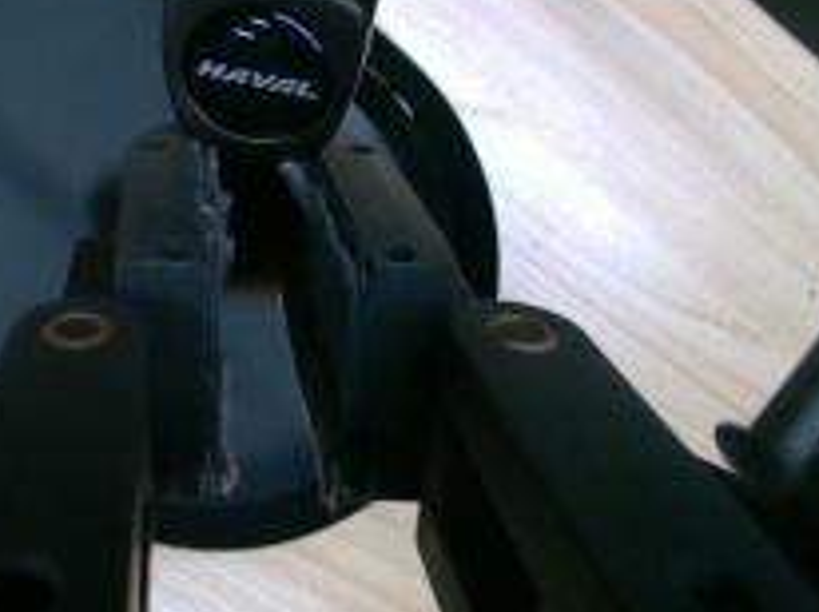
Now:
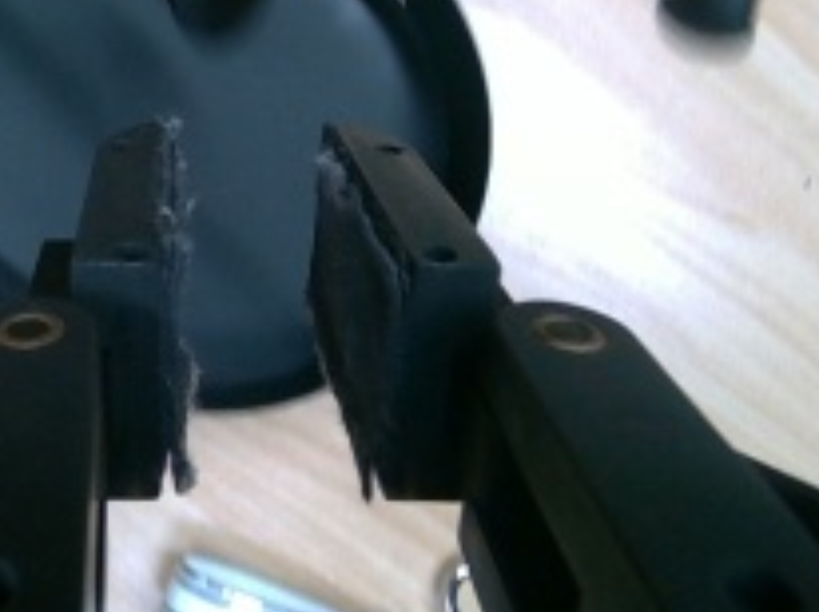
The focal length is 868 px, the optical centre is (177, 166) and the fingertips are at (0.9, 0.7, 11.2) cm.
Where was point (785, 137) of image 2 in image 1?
[790, 247]
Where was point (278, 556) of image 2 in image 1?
out of view
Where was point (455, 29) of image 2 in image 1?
[455, 137]
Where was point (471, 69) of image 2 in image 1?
[473, 175]
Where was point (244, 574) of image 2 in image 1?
out of view
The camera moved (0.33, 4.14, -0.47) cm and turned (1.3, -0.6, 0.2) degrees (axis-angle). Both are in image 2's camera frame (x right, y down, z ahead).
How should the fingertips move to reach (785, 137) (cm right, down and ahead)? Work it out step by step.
Same point in image 1: (790, 247)
Lens distortion: small
Without the rotation = (790, 247) rotated by (-1.3, 0.6, -0.2) degrees = (806, 265)
Shift in y = 265 − 137 = 128 px
Pixels from centre = 265 − 166 = 99 px
Depth = (focal length × move down − pixels from centre × move ahead) / shift = (868 × 4.14 − 99 × (-0.47)) / 128 = (3593.52 − (-46.53)) / 128 = 3640.05 / 128 = 28.4 cm
Right of the camera ≈ 20.1 cm
Down from the camera ≈ -1.0 cm
From the fingertips = (right, down, depth) − fingertips = (20.1, -1.0, 28.4) − (0.9, 0.7, 11.2) = (19.2, -1.7, 17.2) cm
Would the fingertips close on that exact spot? no
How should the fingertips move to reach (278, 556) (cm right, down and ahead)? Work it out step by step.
Same point in image 1: out of view, so can't triangulate
Estimated depth ≈ 26.3 cm
Right of the camera = (x − centre x) × depth / focal length = (278 − 177) × 26.3 / 868 = 3.1 cm
Down from the camera = (y − centre y) × depth / focal length = (556 − 166) × 26.3 / 868 = 11.8 cm
From the fingertips = (right, down, depth) − fingertips = (3.1, 11.8, 26.3) − (0.9, 0.7, 11.2) = (2.2, 11.1, 15.1) cm
Would the fingertips close on that exact spot? no
